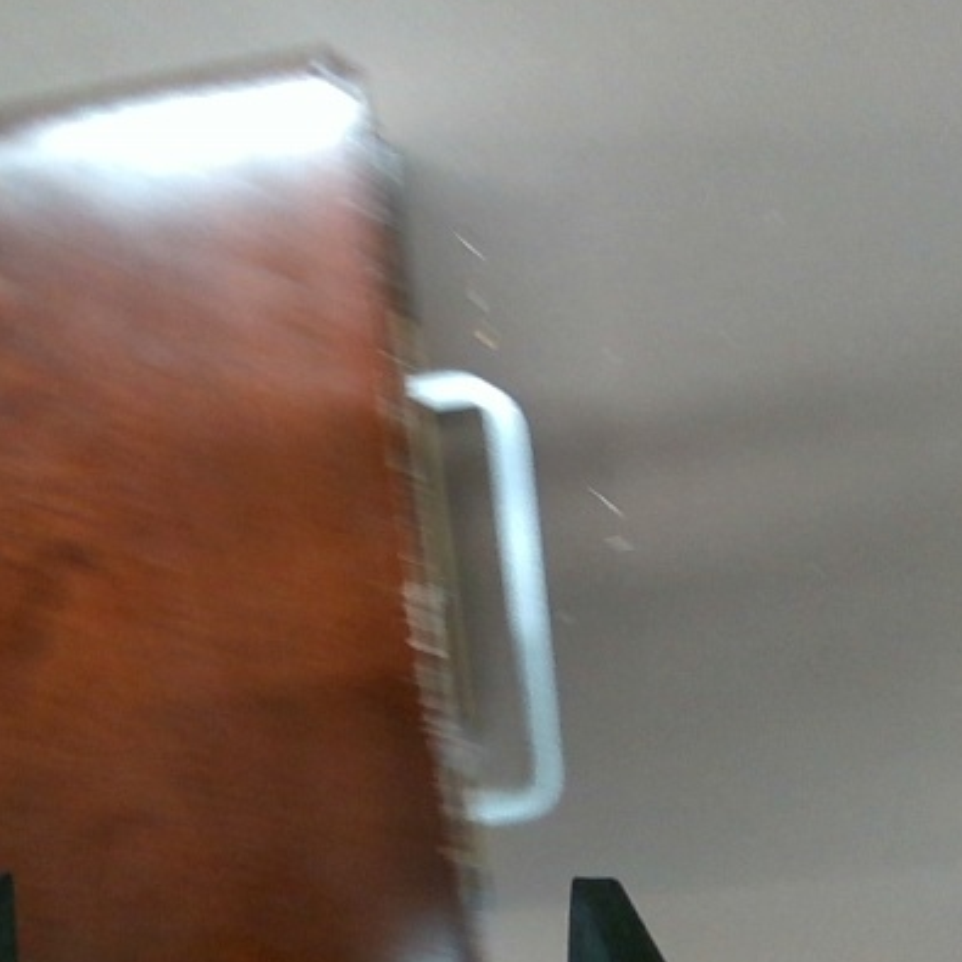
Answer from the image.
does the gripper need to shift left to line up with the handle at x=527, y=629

No.

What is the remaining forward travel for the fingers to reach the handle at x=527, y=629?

Around 13.1 in to go.

